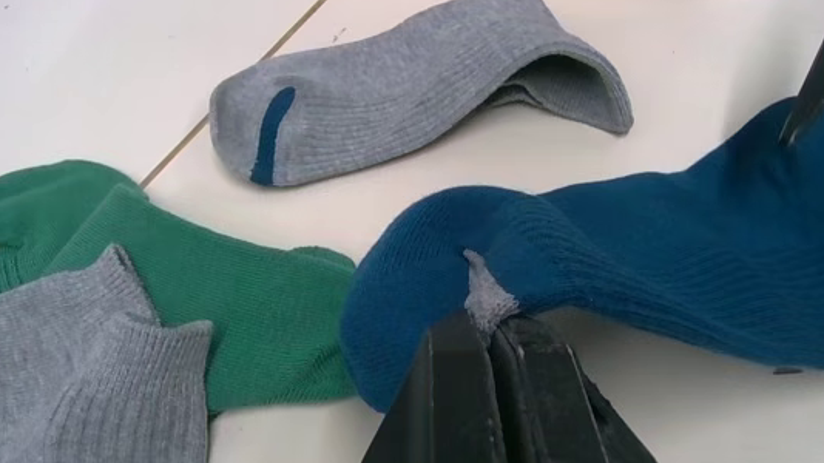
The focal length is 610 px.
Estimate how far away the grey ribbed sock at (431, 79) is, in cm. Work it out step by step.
Real span ≈ 14.9 cm
Edge pixels: (210, 114), (599, 53)
Span in pixels = sqrt((599 - 210)^2 + (114 - 53)^2) = 394 px
Distance = focal length * real span / span in pixels = 610 * 14.9 / 394 = 23.1 cm
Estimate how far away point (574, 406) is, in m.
0.068
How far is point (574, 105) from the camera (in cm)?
22.1
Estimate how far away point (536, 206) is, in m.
0.112
